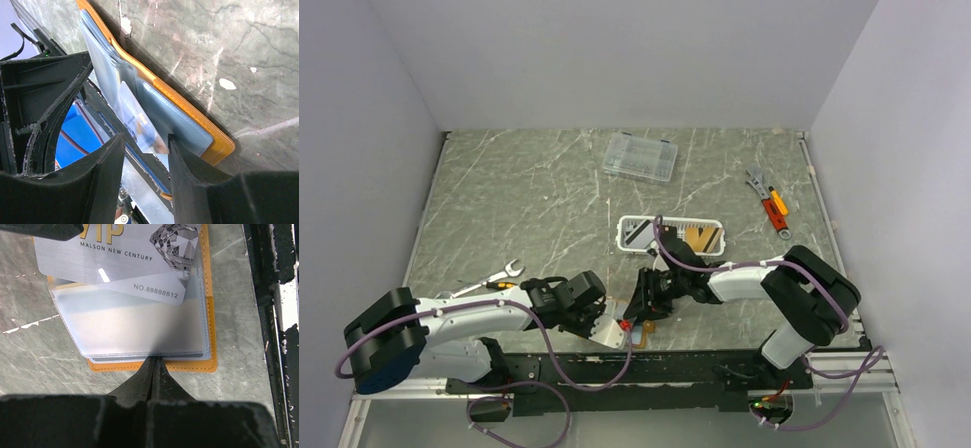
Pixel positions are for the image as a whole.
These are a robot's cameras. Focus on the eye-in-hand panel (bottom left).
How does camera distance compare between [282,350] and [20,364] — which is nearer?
[282,350]

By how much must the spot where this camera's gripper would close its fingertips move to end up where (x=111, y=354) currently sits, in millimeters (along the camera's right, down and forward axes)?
(-32, -5, -3)

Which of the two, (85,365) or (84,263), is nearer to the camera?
(84,263)

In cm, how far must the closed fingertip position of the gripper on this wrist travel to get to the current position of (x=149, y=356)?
1.2

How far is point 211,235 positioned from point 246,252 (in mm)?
20

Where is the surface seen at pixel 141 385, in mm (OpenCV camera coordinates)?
(-3, 22, 90)

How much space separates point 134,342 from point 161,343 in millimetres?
18

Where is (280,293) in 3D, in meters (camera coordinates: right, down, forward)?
(0.072, -0.023, 0.106)

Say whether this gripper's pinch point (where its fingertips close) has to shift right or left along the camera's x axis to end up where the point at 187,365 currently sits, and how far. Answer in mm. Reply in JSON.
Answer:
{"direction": "right", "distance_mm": 22}

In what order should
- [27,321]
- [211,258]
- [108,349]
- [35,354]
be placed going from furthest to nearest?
[35,354], [27,321], [108,349], [211,258]

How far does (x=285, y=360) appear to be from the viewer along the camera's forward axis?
124 mm

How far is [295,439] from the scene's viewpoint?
0.500 feet

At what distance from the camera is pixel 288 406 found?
140 millimetres

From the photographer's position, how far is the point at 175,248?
0.325 feet

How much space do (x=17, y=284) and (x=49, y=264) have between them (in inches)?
2.57

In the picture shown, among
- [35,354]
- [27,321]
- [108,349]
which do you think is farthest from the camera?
[35,354]

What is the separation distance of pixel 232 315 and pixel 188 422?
104mm

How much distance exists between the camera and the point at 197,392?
0.530 feet

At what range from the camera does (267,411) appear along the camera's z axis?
0.105ft

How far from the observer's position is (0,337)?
0.671ft

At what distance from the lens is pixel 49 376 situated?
213 mm

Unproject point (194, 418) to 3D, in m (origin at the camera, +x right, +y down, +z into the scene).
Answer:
(0.007, 0.013, 0.031)

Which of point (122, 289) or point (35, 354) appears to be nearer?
point (122, 289)

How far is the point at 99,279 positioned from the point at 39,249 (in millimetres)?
36

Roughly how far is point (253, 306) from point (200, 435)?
106 millimetres

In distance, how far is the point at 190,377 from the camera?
0.156 m

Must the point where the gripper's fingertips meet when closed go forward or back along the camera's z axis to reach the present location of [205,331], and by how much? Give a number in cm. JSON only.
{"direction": "back", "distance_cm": 2.7}
